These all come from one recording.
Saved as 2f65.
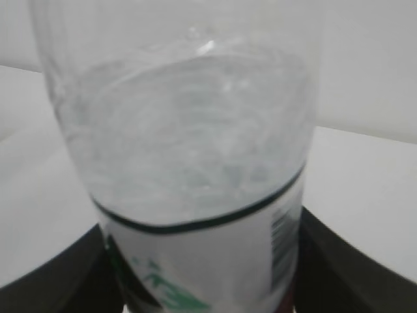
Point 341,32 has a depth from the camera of 13.9 inches.
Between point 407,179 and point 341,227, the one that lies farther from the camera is point 407,179.
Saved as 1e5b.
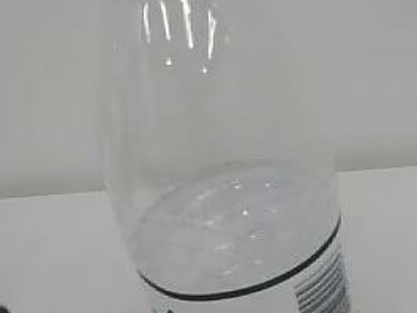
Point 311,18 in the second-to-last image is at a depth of 14.1 inches.
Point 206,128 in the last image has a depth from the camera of 7.5 inches.
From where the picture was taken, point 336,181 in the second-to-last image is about 13.0 inches away.
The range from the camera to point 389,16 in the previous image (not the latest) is 12.8 inches.
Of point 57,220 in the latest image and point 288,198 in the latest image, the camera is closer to point 288,198 in the latest image.
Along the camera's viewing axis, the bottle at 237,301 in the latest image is 7.9 inches out.
